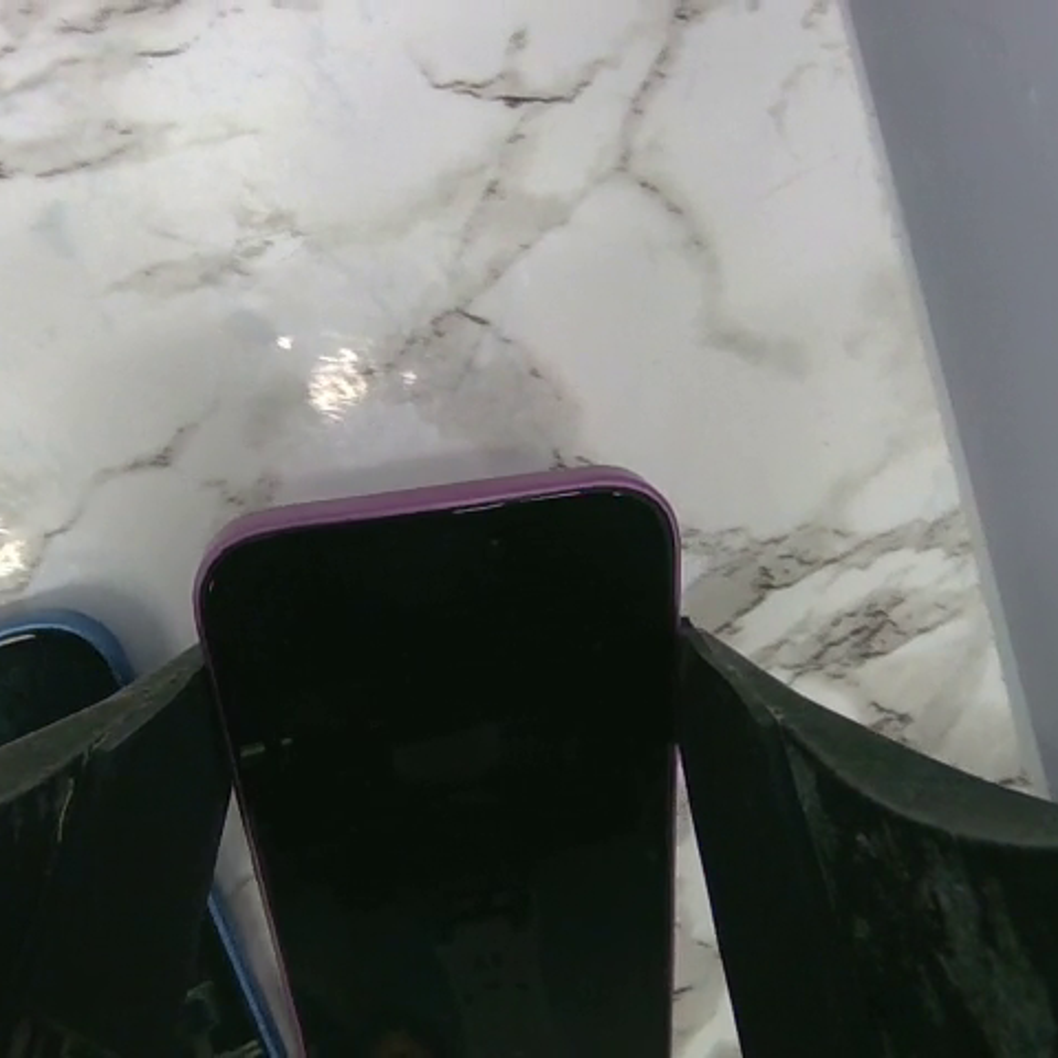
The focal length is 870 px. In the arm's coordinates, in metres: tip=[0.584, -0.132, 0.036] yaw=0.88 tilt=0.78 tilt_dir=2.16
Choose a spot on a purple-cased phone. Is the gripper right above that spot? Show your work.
Purple-cased phone: at (444, 816)
Spot straight below the gripper: (457, 648)
Offset right in the image ~ -0.005 m
Offset up in the image ~ -0.025 m
Image right, in the arm's axes = (cos(yaw), sin(yaw)) = (cos(0.88), sin(0.88)) = (0.637, 0.771)
Image up, in the arm's axes = (-sin(yaw), cos(yaw)) = (-0.771, 0.637)
Move = offset right * image right + offset up * image up = -0.005 * (0.637, 0.771) + (-0.025) * (-0.771, 0.637) = (0.016, -0.020) m
Goal = tip + move = (0.584, -0.132) + (0.016, -0.020) = (0.600, -0.152) m
Distance to move = sqrt(0.016**2 + (-0.020)**2) = 0.026 m
Lined up (within 0.02 m)? 0.026 >= 0.02, so no
